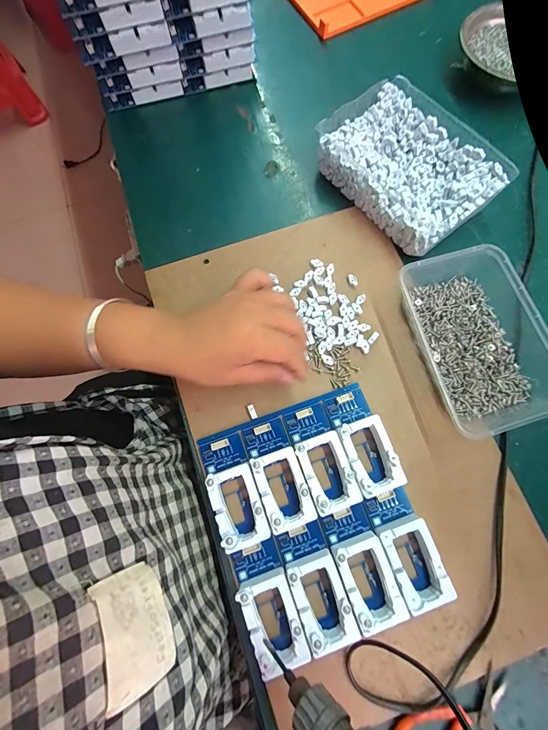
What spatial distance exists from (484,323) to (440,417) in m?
0.106

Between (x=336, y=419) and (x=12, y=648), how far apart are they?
245 millimetres

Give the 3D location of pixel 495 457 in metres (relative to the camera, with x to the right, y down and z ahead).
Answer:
(0.202, 0.085, 0.286)

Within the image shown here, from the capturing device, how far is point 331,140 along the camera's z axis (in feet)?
1.076

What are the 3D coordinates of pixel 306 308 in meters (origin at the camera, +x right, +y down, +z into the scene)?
(0.033, -0.057, 0.318)

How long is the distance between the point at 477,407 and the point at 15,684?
346 millimetres

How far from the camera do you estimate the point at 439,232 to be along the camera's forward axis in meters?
0.306

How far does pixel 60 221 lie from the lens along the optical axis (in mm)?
1379

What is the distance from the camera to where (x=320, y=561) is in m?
0.255

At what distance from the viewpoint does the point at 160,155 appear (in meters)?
0.374

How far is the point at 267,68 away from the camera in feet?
1.328

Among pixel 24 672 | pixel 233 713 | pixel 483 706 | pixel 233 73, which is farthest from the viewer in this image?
pixel 233 73

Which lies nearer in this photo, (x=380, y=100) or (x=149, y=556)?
(x=149, y=556)

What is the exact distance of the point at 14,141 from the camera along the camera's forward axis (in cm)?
149.1

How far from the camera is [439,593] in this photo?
0.249 metres

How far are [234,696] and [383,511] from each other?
0.258 m

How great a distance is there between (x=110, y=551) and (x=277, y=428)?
0.156 meters

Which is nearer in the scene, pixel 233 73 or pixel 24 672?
pixel 24 672

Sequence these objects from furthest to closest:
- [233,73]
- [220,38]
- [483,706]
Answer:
[233,73]
[220,38]
[483,706]

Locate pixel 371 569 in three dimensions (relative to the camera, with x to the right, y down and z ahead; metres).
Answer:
(0.084, 0.175, 0.267)

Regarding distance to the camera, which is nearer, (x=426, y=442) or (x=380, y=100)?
(x=426, y=442)

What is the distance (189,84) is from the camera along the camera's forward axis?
1.273 ft

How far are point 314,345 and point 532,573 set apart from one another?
26.9 centimetres
